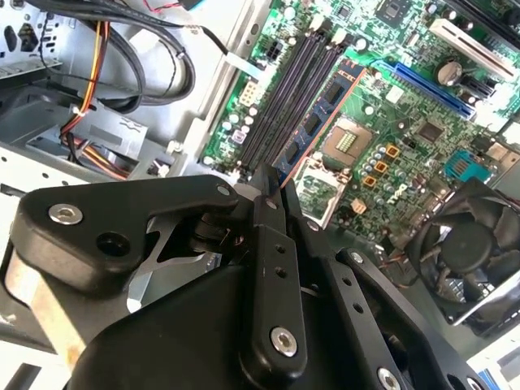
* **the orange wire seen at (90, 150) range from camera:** 30 centimetres
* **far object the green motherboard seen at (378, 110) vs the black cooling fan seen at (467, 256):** the green motherboard
